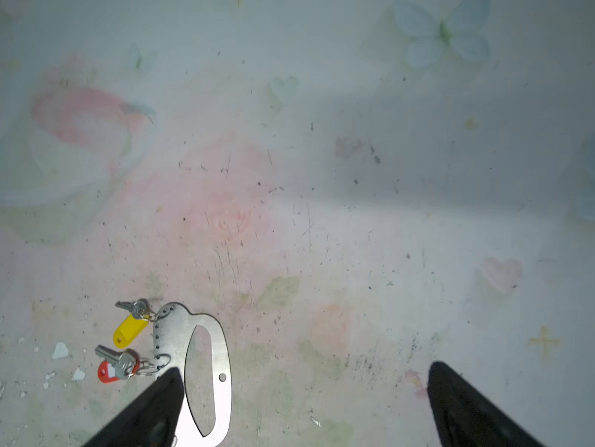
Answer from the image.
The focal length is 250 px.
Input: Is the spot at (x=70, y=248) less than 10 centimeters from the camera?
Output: no
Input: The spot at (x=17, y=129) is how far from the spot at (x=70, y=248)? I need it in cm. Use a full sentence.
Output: The actual distance between the spot at (x=70, y=248) and the spot at (x=17, y=129) is close to 17.6 centimeters.
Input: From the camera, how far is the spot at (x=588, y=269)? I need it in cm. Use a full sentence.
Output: The camera is separated from the spot at (x=588, y=269) by 23.1 centimeters.
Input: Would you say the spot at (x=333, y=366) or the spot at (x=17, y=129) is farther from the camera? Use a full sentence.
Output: Given the spot at (x=333, y=366) and the spot at (x=17, y=129), the farther one from the lens is the spot at (x=17, y=129).
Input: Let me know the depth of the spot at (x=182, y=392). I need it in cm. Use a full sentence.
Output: In this image, the depth of the spot at (x=182, y=392) is roughly 9.2 centimeters.
